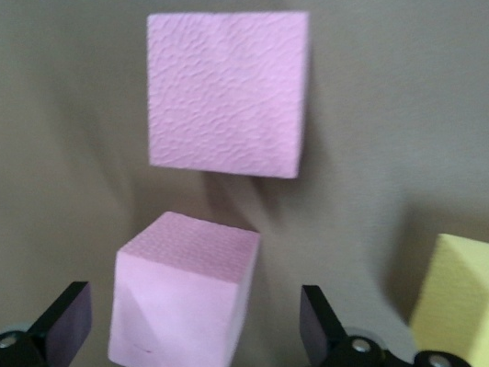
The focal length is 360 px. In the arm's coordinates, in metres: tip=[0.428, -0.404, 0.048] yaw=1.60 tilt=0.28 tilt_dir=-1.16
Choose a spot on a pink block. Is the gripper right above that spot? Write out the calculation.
Pink block: at (227, 72)
Spot straight below the gripper: (196, 302)
Offset right in the image ≈ 0.018 m
Offset up in the image ≈ 0.102 m
Image right, in the arm's axes = (cos(yaw), sin(yaw)) = (cos(1.60), sin(1.60)) = (-0.029, 1.000)
Image up, in the arm's axes = (-sin(yaw), cos(yaw)) = (-1.000, -0.029)
Move = offset right × image right + offset up × image up = 0.018 × (-0.029, 1.000) + 0.102 × (-1.000, -0.029) = (-0.103, 0.015) m
Target = tip + move = (0.428, -0.404) + (-0.103, 0.015) = (0.325, -0.389) m
Distance to move = √((-0.103)² + 0.015²) = 0.104 m
Lined up (within 0.02 m)? 0.104 ≥ 0.02, so no
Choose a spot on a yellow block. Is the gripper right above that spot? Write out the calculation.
Yellow block: at (461, 313)
Spot straight below the gripper: (196, 302)
Offset right in the image ≈ 0.112 m
Offset up in the image ≈ 0.003 m
Image right, in the arm's axes = (cos(yaw), sin(yaw)) = (cos(1.60), sin(1.60)) = (-0.029, 1.000)
Image up, in the arm's axes = (-sin(yaw), cos(yaw)) = (-1.000, -0.029)
Move = offset right × image right + offset up × image up = 0.112 × (-0.029, 1.000) + 0.003 × (-1.000, -0.029) = (-0.006, 0.112) m
Target = tip + move = (0.428, -0.404) + (-0.006, 0.112) = (0.422, -0.292) m
Distance to move = √((-0.006)² + 0.112²) = 0.112 m
Lined up (within 0.02 m)? 0.112 ≥ 0.02, so no
